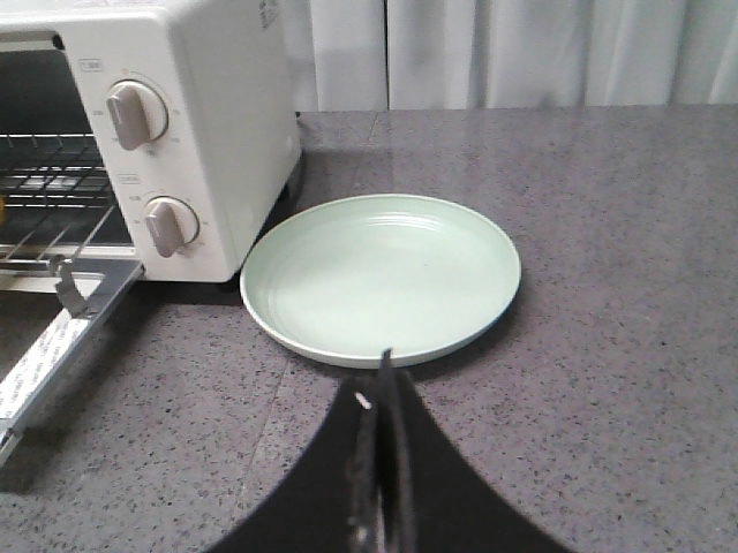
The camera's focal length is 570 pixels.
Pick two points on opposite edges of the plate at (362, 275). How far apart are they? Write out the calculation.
True size: about 18.8 cm
Edges: (242, 292), (520, 269)
Size in the image = sqrt((520 - 242)^2 + (292 - 269)^2) = 279 px
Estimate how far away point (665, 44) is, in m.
0.636
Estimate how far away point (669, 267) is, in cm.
42.0
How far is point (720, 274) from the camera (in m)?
0.410
